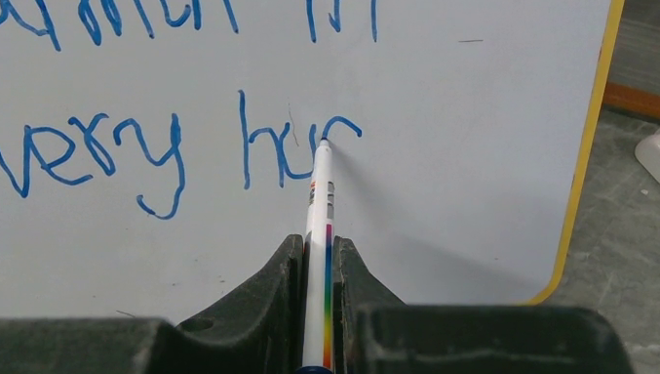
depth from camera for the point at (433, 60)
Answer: 19.2 cm
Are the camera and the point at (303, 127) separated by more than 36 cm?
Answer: no
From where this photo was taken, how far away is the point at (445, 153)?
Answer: 21.4 cm
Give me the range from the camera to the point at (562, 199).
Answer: 22.7 cm
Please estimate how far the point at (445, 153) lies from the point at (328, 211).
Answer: 8.5 cm
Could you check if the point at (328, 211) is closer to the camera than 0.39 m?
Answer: yes
